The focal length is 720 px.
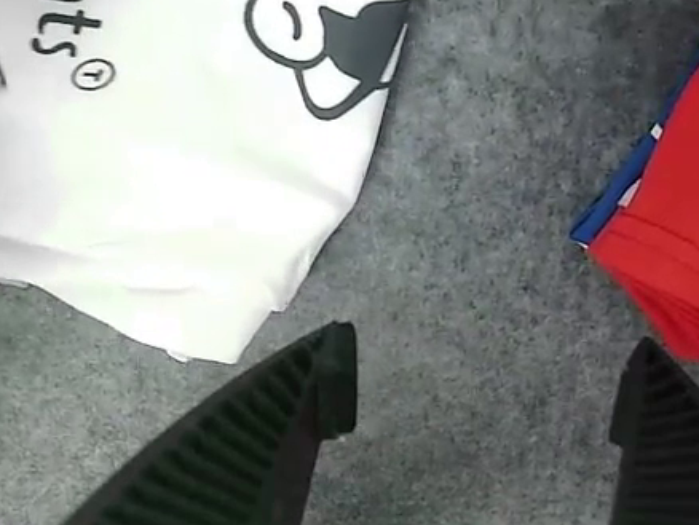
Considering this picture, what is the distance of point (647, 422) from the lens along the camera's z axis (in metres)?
0.10

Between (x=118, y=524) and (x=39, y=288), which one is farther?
(x=39, y=288)

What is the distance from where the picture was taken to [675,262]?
0.670 feet

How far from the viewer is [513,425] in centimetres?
26.5

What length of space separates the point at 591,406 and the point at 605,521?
1.89 inches

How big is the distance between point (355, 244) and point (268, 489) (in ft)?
0.52

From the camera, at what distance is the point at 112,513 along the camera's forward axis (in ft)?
0.29

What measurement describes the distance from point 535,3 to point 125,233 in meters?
0.15

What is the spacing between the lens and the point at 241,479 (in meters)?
0.10

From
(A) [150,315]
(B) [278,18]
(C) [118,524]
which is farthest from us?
(A) [150,315]

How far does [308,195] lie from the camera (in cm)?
24.3

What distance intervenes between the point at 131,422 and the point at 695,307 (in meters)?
0.20

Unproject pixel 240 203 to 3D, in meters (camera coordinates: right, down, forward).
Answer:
(-0.036, -0.020, 0.242)

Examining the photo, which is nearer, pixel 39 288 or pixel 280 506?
pixel 280 506

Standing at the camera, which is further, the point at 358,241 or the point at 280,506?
the point at 358,241

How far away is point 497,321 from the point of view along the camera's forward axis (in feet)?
0.83

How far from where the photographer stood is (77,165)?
0.24 meters

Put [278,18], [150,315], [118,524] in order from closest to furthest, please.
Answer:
[118,524] → [278,18] → [150,315]

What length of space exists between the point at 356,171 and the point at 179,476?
0.523ft

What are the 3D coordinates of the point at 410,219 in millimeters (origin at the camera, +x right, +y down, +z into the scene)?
(21, -15, 246)

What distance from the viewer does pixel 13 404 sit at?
0.27 meters

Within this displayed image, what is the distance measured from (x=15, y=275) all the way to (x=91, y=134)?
0.06 meters

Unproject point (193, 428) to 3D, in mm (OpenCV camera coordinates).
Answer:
(-21, 23, 102)
